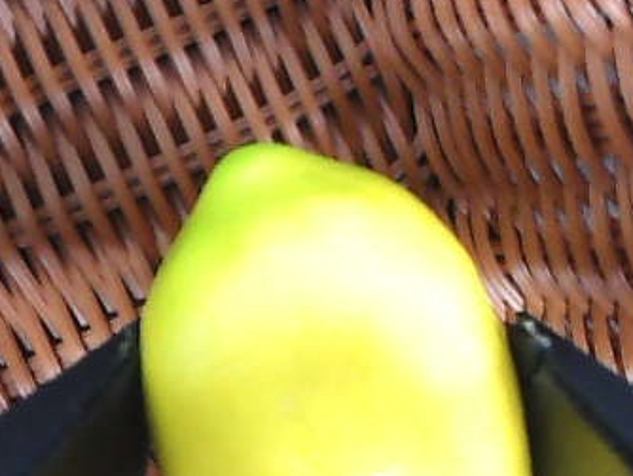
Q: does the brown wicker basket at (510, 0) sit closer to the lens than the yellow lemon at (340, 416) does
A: No
